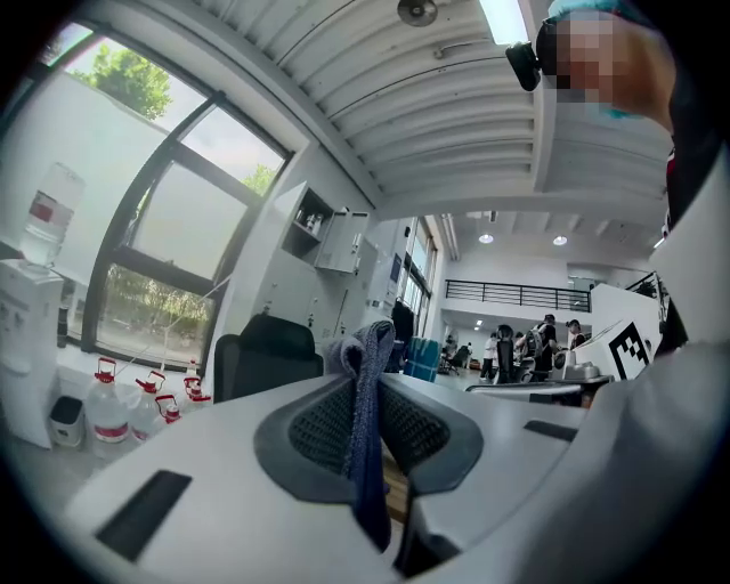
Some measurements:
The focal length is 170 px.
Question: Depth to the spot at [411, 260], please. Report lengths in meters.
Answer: approximately 4.398 meters

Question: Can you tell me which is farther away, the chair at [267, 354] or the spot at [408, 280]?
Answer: the spot at [408, 280]

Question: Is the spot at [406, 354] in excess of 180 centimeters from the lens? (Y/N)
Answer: Y

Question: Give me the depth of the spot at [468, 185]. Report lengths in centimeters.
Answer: approximately 167.9 centimeters

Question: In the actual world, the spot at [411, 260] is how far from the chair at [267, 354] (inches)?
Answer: approximately 163.9 inches

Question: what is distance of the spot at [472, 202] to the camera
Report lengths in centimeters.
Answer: approximately 168.8 centimeters

